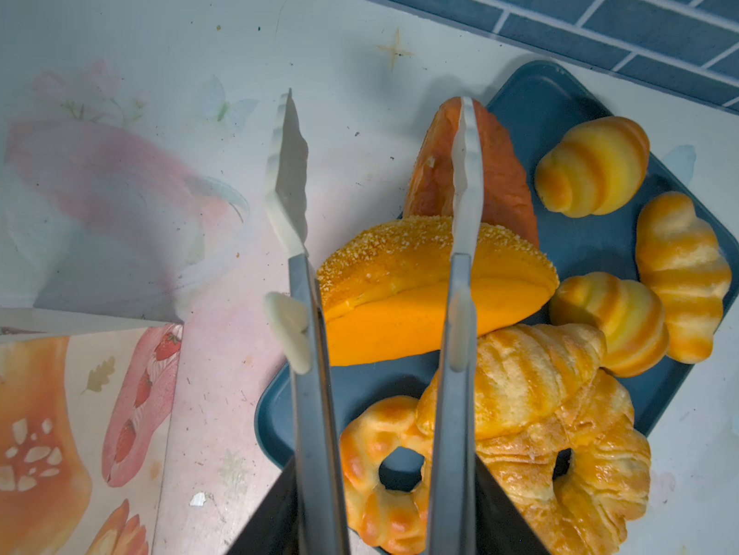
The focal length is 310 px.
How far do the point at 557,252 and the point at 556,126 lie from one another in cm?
10.4

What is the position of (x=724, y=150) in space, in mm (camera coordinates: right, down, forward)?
(339, -114, 291)

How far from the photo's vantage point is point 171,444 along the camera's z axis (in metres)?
0.242

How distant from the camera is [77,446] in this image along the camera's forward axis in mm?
156

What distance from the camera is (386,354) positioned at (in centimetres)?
20.5

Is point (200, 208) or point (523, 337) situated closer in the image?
point (523, 337)

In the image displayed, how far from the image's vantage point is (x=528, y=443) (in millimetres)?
215

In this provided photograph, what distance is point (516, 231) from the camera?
21.9cm

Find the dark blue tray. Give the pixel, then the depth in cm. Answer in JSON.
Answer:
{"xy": [553, 96], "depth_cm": 27.5}

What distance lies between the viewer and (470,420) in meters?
0.074

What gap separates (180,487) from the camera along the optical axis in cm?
24.0

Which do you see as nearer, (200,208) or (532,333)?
(532,333)

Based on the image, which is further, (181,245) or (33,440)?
(181,245)

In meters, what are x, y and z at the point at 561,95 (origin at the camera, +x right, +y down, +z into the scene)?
(0.170, -0.149, 0.275)

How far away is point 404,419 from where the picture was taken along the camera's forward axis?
0.222 m

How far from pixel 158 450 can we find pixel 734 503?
1.649 feet

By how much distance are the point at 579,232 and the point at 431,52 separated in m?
0.195

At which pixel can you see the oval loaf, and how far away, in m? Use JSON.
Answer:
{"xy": [390, 288], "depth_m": 0.164}

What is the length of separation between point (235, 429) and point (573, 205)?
314mm
